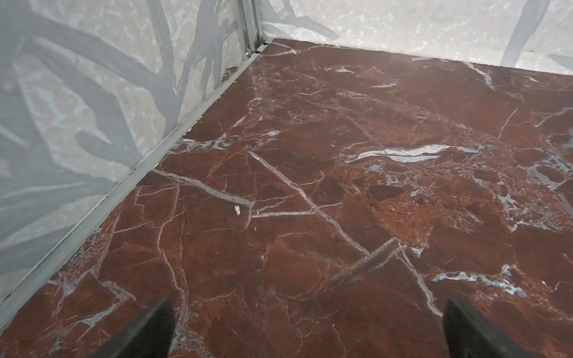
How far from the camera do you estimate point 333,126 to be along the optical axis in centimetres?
28.3

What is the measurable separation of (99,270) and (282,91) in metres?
0.24

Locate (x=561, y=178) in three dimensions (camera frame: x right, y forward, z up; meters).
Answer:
(0.231, 0.216, 0.001)

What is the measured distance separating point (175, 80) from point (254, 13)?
0.565 ft

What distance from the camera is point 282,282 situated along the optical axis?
0.623 ft

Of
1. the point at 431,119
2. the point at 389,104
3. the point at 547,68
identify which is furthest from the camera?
the point at 547,68

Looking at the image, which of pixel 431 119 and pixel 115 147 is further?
pixel 115 147

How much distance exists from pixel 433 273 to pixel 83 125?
0.33 meters

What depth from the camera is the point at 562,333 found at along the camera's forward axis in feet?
0.50

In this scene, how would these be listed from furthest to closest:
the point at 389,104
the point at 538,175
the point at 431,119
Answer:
the point at 389,104 → the point at 431,119 → the point at 538,175

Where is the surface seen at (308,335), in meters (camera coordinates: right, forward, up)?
(0.014, 0.169, -0.085)

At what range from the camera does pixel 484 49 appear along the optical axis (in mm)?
354

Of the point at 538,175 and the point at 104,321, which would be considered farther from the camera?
the point at 538,175

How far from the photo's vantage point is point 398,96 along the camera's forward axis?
1.004 ft

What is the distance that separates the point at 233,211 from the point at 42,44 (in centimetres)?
20.0

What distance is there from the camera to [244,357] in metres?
0.17

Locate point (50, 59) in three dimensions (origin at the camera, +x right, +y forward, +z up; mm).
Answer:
(-195, 242, 94)

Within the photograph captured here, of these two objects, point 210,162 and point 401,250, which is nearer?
point 401,250

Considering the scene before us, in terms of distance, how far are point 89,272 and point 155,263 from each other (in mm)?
45

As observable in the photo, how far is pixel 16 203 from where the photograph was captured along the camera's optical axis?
0.25m

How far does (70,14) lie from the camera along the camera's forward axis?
9.66 inches

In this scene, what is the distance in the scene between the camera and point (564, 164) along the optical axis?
0.23 meters

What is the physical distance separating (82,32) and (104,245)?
180 mm
